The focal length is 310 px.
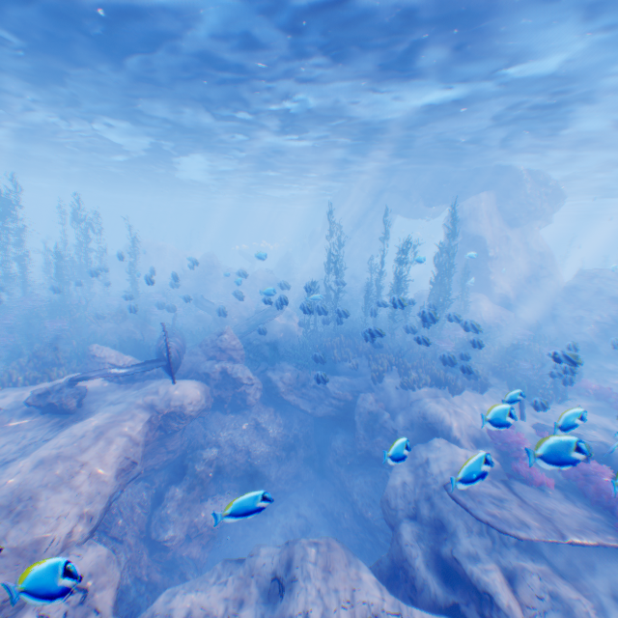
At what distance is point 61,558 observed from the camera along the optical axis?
2.38 metres

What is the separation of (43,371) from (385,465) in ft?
46.1

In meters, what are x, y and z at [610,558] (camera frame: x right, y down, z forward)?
(6.48, 5.36, 6.64)

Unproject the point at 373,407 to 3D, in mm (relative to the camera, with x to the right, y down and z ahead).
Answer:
(2624, 4004, 12625)

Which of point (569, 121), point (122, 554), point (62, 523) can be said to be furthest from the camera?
point (569, 121)

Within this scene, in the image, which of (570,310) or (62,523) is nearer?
(62,523)

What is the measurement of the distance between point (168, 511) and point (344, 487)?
6720mm

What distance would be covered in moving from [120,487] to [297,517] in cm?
864

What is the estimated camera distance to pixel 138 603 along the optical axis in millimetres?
8070

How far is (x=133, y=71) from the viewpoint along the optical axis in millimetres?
12938

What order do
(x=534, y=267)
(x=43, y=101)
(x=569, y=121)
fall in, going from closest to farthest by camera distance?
(x=569, y=121) < (x=43, y=101) < (x=534, y=267)

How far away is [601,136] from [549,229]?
7141 centimetres

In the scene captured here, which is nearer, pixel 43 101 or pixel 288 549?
pixel 288 549

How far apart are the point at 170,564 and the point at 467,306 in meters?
20.8

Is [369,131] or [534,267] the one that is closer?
[369,131]

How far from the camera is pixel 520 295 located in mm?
23125

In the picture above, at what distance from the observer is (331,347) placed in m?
16.6

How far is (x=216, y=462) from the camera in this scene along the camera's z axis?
12.2m

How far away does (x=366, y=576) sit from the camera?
658 cm

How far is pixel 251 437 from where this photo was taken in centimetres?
1304

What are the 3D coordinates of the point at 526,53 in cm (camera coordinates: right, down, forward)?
(727, -853, 1032)

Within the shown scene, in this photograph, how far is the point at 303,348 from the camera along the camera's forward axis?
1650cm

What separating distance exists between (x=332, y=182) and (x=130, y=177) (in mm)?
24419
